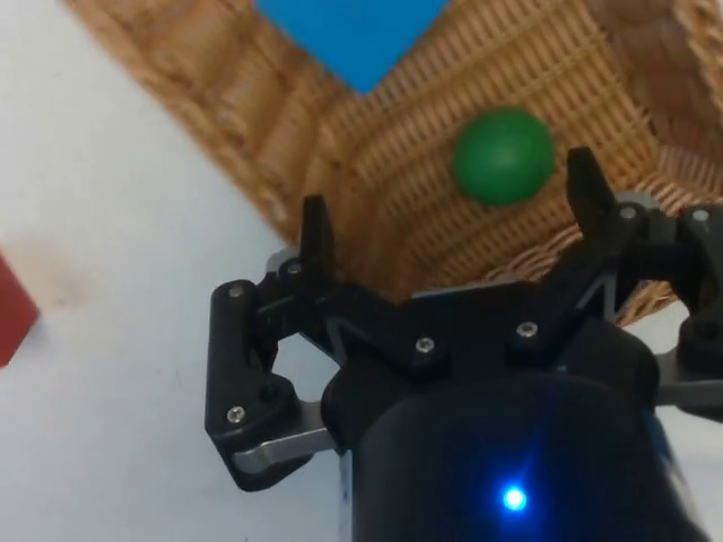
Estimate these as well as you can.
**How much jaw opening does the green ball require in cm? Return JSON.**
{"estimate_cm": 4.2}

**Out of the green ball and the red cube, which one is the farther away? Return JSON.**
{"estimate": "red cube"}

